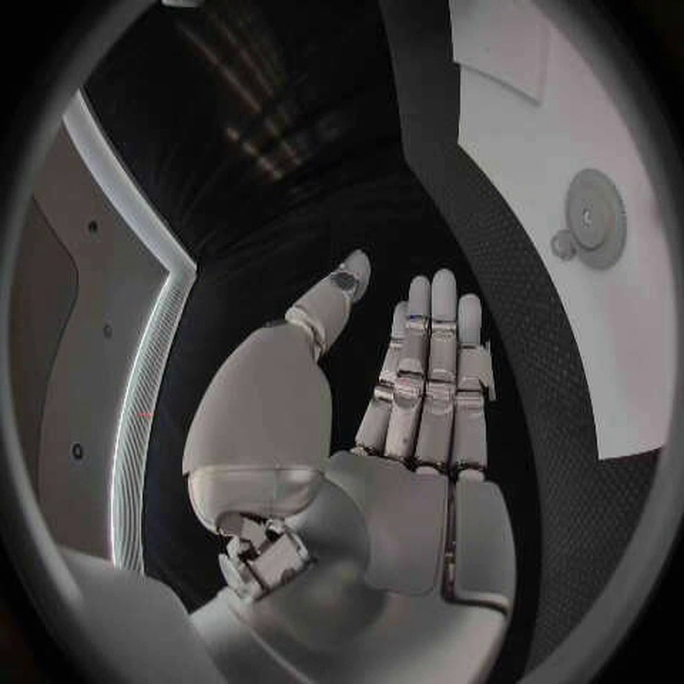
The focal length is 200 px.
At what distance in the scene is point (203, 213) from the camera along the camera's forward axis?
1.207 metres

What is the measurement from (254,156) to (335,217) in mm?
666

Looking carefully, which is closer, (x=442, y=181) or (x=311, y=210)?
(x=442, y=181)

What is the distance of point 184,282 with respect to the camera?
1.469m

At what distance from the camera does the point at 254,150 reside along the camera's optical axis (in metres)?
0.915

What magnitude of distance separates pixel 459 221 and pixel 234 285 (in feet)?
4.285

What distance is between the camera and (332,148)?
96.7 centimetres

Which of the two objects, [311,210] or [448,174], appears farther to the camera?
[311,210]

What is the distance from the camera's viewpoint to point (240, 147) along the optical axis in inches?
34.51

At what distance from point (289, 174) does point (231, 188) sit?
456mm

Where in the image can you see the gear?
(596, 217)

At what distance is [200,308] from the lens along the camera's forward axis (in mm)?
1299

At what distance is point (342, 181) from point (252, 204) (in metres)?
0.695

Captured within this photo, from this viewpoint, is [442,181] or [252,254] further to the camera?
[252,254]

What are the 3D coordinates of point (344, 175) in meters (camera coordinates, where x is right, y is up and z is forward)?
(-0.006, 0.886, 1.112)

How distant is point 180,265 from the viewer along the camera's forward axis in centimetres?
142.2

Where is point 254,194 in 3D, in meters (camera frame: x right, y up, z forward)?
(-0.663, 0.868, 1.176)

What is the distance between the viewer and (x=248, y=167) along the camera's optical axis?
1002 mm
